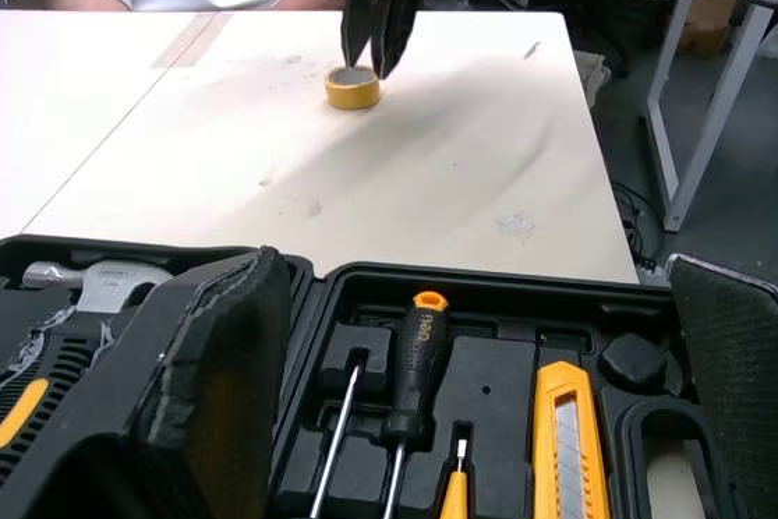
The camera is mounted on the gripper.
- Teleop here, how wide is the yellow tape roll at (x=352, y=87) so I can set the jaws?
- To fit around the yellow tape roll at (x=352, y=87), the fingers should spread 4.5 centimeters.
